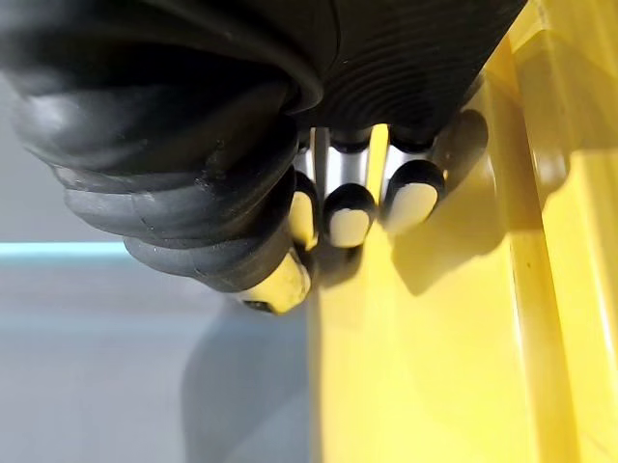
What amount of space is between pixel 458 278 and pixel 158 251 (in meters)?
0.110

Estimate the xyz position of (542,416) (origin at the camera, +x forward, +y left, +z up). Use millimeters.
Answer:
(105, -87, -63)

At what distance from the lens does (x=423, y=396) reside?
4.42 inches

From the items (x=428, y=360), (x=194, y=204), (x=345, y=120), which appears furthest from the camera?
(x=428, y=360)

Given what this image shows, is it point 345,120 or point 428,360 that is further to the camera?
point 428,360

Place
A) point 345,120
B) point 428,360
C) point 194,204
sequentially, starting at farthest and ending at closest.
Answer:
1. point 428,360
2. point 345,120
3. point 194,204

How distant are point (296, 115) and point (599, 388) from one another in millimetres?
119

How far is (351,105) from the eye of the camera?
7.7 centimetres

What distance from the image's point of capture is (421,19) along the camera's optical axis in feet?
0.189

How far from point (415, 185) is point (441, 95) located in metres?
0.031

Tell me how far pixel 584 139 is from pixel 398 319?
8.8 cm

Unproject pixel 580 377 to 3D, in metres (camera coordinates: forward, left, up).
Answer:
(0.093, -0.090, -0.044)

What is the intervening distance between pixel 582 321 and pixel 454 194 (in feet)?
0.197

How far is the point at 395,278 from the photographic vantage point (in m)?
0.126

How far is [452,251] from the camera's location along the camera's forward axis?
11.9 cm

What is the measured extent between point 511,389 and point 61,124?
14.6cm

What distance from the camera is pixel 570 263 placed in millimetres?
98

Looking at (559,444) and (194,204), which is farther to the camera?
(559,444)

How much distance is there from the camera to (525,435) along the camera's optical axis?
106 mm

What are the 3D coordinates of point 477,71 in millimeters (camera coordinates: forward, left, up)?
(75, -45, 44)

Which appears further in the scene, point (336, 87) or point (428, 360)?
point (428, 360)

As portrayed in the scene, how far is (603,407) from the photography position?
8.2 centimetres

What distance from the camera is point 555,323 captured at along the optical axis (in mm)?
105
